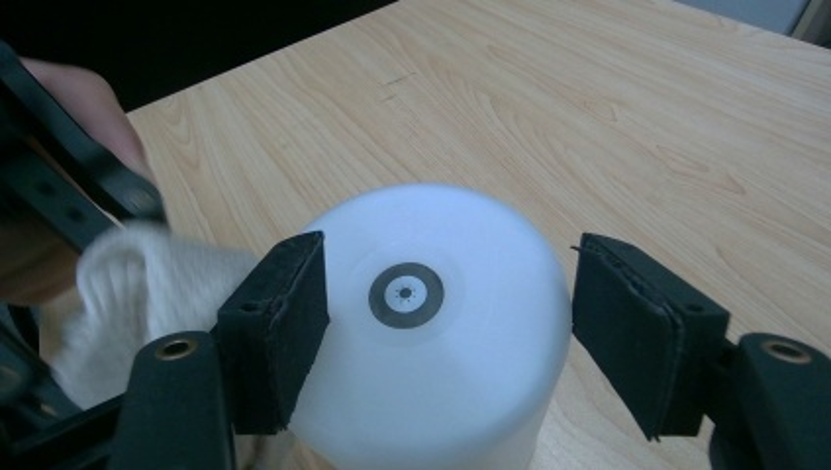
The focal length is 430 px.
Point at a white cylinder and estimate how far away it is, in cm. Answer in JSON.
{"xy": [426, 396], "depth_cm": 9.3}
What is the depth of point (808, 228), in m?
0.239
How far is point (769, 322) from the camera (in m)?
0.208
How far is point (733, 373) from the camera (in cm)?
6.3
